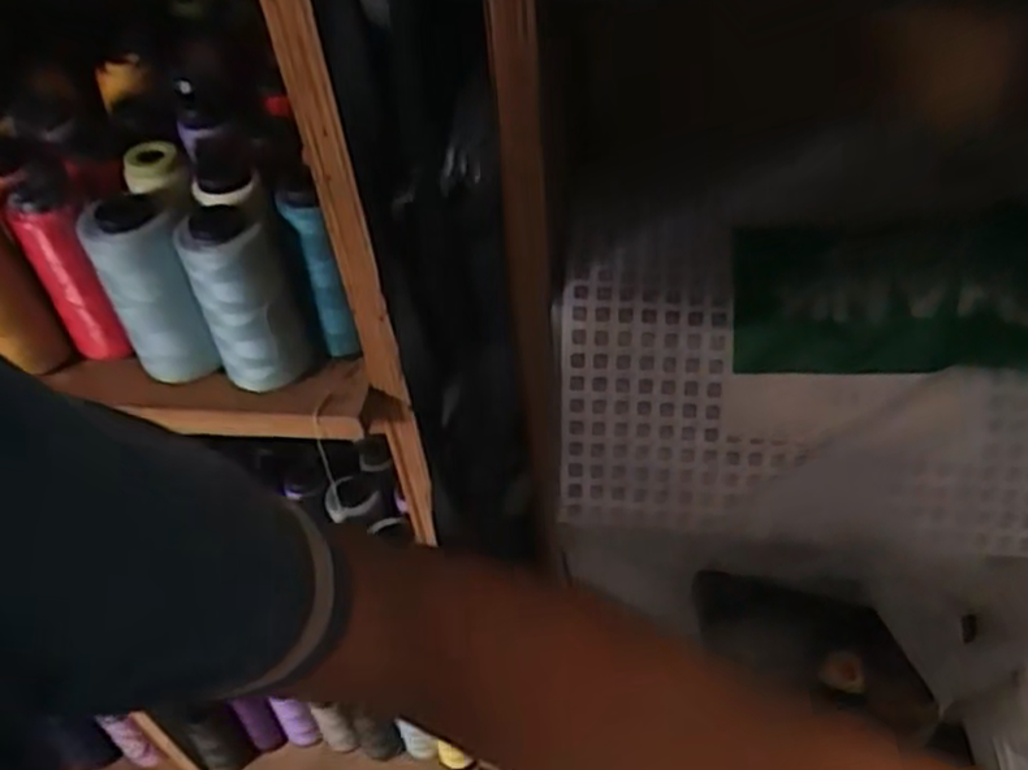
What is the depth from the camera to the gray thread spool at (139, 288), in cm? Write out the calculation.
Edge pixels: (114, 195), (178, 384)
Actual size parallel to the image plane ≈ 11.6 cm
Size in pixels = √((178 − 114)² + (384 − 195)²) = 200 px
Focal length ≈ 910 px
Distance from the camera = focal length × actual size ÷ size in pixels = 910 × 11.6 ÷ 200 = 52.8 cm
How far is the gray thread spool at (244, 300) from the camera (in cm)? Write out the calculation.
Edge pixels: (202, 206), (276, 390)
Actual size parallel to the image plane ≈ 11.6 cm
Size in pixels = √((276 − 202)² + (390 − 206)²) = 198 px
Distance from the camera = focal length × actual size ÷ size in pixels = 910 × 11.6 ÷ 198 = 53.3 cm
